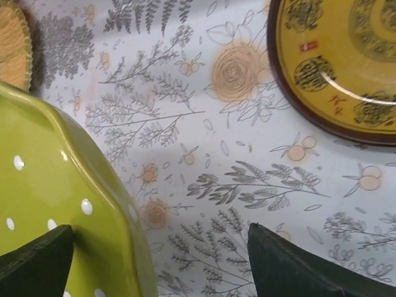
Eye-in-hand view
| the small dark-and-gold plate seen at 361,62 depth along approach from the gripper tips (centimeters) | 9.9 |
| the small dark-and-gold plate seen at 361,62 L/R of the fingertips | right |
